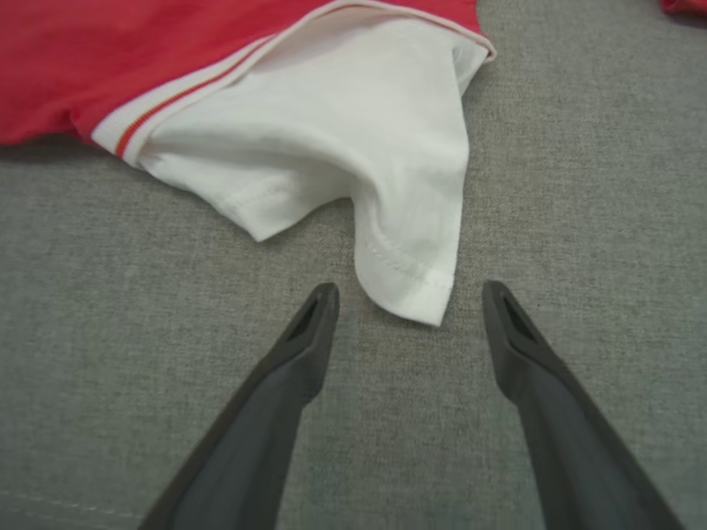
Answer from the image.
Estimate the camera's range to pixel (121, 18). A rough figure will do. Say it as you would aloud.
Fourteen centimetres

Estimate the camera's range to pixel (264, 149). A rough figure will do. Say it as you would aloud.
Eleven centimetres

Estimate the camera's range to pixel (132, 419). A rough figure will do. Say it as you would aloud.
Twelve centimetres

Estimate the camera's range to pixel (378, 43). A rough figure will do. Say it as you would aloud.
Twelve centimetres

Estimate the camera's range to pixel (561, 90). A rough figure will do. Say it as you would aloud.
Fourteen centimetres

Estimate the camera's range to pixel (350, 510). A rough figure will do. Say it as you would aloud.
Ten centimetres

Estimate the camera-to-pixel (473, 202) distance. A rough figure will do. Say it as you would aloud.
Twelve centimetres

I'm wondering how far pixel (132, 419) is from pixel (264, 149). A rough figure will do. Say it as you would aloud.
Nine centimetres

